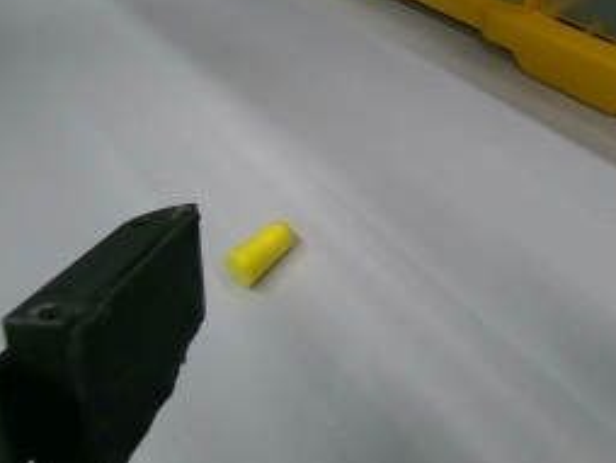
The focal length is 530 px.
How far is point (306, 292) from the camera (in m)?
0.171
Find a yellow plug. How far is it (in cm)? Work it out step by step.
Pixel: (260, 253)
Edges: (234, 277), (287, 224)
Span in pixels = √((287 - 234)² + (277 - 224)²) = 75 px
Actual span ≈ 2.5 cm
Depth = focal length × actual span / span in pixels = 530 × 2.5 / 75 = 17.7 cm
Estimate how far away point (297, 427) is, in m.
0.139
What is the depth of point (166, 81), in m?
0.261
